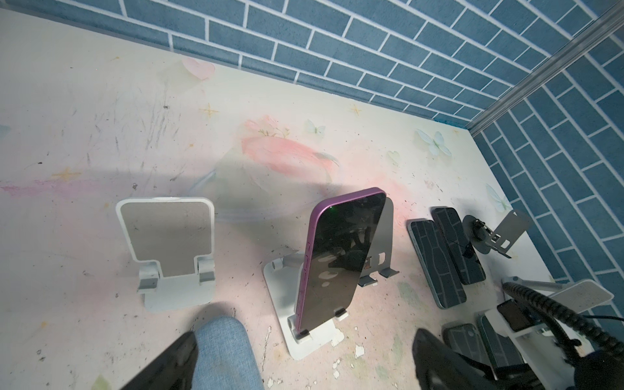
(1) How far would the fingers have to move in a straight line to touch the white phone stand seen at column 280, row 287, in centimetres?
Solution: 19.0 cm.
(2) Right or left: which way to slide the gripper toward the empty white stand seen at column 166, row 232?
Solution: Left.
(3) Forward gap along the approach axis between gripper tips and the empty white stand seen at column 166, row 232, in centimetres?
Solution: 10.0 cm.
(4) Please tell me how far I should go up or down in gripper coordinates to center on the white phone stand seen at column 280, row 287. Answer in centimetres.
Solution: 11.5 cm down.
